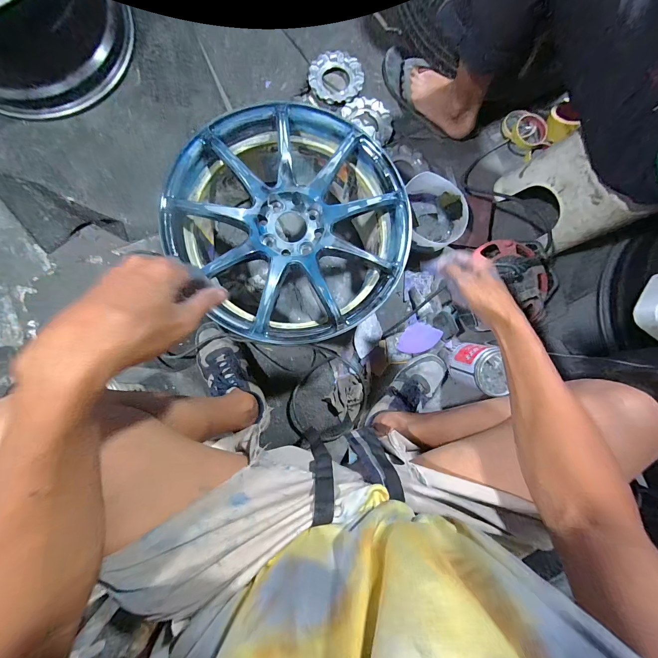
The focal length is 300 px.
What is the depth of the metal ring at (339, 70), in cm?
73.4
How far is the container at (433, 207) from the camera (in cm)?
70.1
